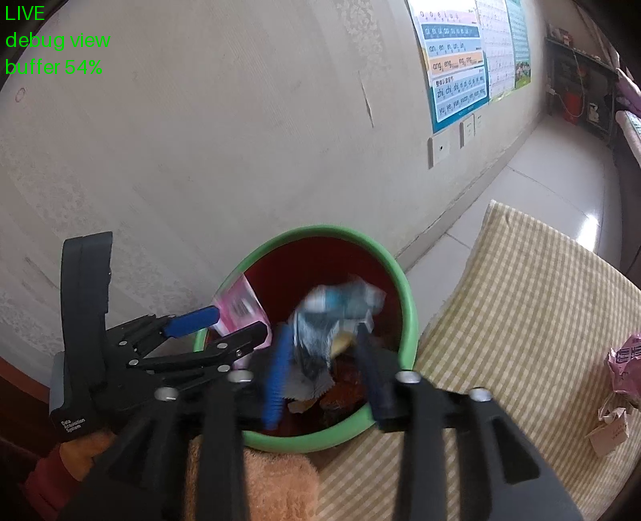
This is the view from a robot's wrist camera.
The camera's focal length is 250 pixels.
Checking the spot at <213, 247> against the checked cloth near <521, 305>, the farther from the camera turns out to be the spot at <213, 247>.
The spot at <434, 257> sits 77 cm from the camera.
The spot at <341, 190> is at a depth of 45 cm.
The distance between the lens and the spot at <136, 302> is 33 cm.
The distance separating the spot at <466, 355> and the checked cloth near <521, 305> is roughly 8 cm.
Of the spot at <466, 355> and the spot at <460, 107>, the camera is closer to the spot at <466, 355>.
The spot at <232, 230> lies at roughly 37 cm from the camera.
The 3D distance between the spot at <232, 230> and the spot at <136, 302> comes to 21 cm.
